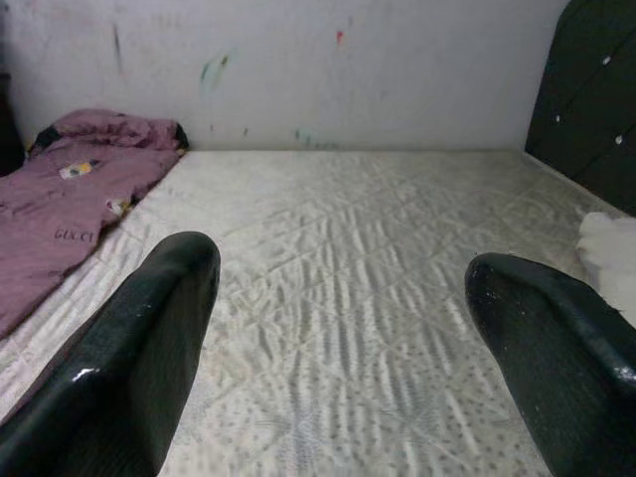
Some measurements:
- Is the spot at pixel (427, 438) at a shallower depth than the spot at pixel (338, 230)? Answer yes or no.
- Yes.
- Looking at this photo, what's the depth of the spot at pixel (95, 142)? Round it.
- 1.3 m.
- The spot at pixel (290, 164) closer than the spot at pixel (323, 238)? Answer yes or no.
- No.
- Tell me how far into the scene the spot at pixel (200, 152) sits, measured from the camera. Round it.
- 1.4 m.
